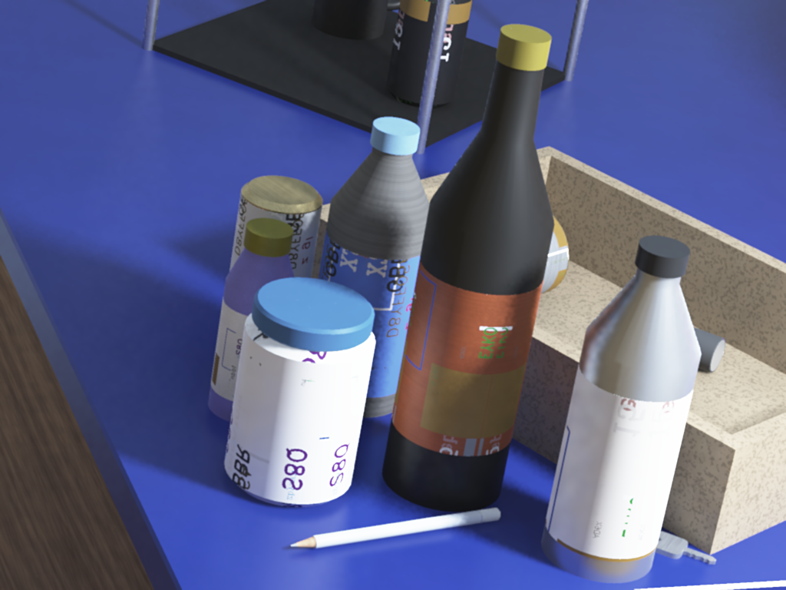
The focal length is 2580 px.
**Question:** Tell me how far into the scene the jar near (300, 392) sits, measured from the camera. Reply in plain English.
**Answer:** Around 1.52 m.

**Question:** Tell me how far into the scene the bottle near (475, 299) sits, measured from the camera. Reply in plain English.
**Answer:** Around 1.53 m.

**Question:** Tell me how far into the scene the key near (679, 548) sits, measured from the camera. Reply in plain English.
**Answer:** Around 1.59 m.

**Question:** Tell me how far into the scene pixel (305, 451) sits, measured from the camera. Reply in plain English.
**Answer:** Around 1.54 m.

**Question:** Tell me how far into the scene pixel (38, 556) sits, measured from the camera. Reply in plain English.
**Answer:** Around 2.66 m.

**Question:** Tell me how far into the scene pixel (71, 581) sits, measured from the camera. Reply in plain English.
**Answer:** Around 2.63 m.

**Question:** Estimate the real-world distance between the bottle near (475, 299) and the jar near (300, 392). Reply in plain English.
**Answer:** Close to 0.12 m.

